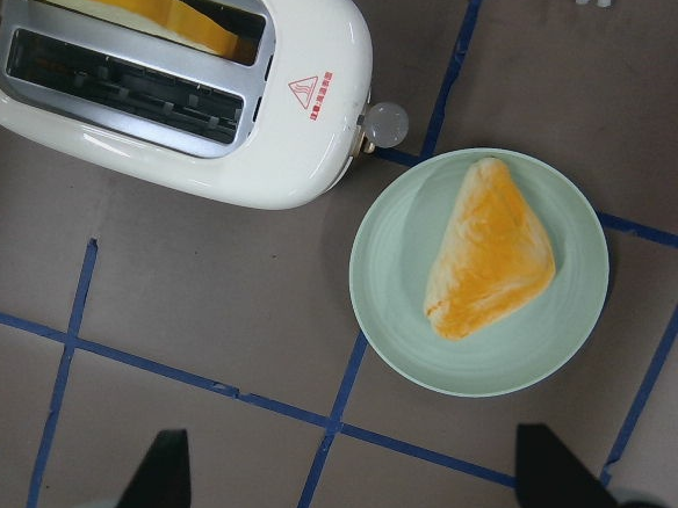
does the gripper need to shift left to line up with the toaster seen at x=258, y=130
Yes.
If we only count the gripper's forward direction, how far is the toaster seen at x=258, y=130 from the fingertips?
Approx. 13.1cm.
How far above or below the gripper's pointing line does the toaster seen at x=258, y=130 sit in the in-hand camera?
Up: 10.6cm.
